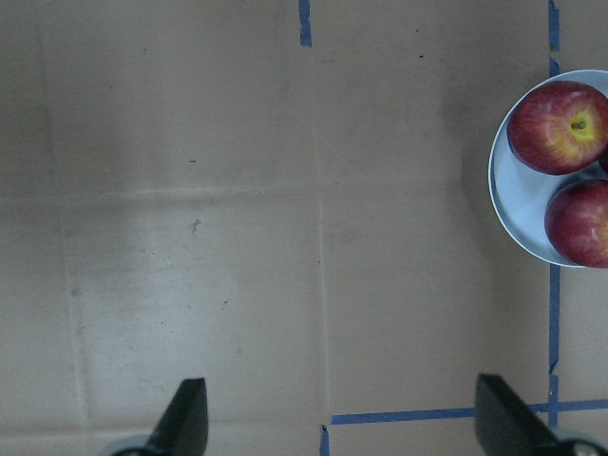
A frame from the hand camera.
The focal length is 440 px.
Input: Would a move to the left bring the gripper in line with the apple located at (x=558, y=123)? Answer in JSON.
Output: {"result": false}
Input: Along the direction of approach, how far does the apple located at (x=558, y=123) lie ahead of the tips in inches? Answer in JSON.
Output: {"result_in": 8.0}
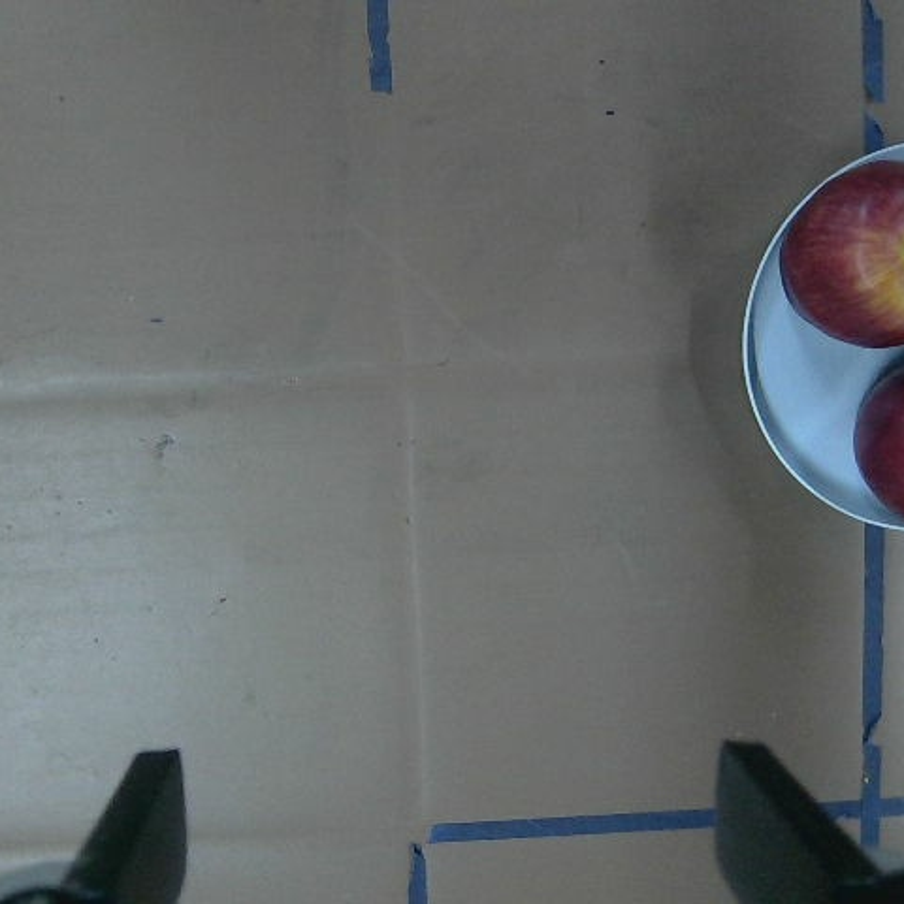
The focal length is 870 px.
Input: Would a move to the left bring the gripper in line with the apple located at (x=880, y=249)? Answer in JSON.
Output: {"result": false}
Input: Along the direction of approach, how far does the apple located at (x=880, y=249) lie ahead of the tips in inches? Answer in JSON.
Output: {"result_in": 8.0}
